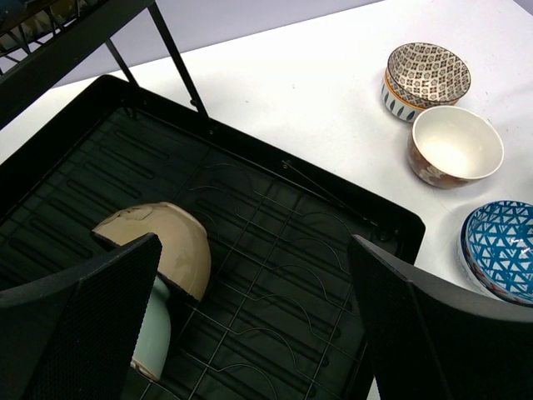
> The black tray located at (275, 329) - right of the hand or not?
yes
> Looking down the gripper's axis, how far ahead of the tips is the black tray located at (275, 329)? Report lengths in centimeters.
3.2 cm
